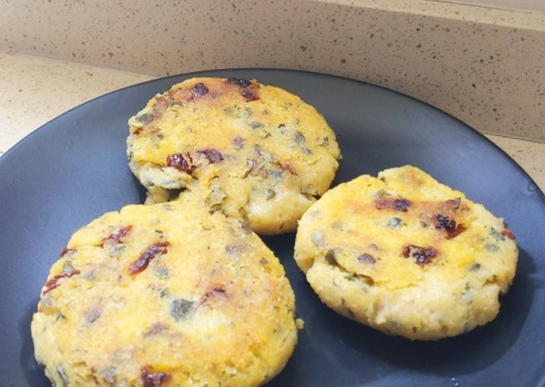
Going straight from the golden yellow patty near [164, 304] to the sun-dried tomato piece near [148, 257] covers 2 centimetres.
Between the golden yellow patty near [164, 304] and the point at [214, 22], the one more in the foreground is the golden yellow patty near [164, 304].
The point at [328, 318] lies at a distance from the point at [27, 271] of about 11 centimetres.
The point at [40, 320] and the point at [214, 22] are 17 centimetres apart.
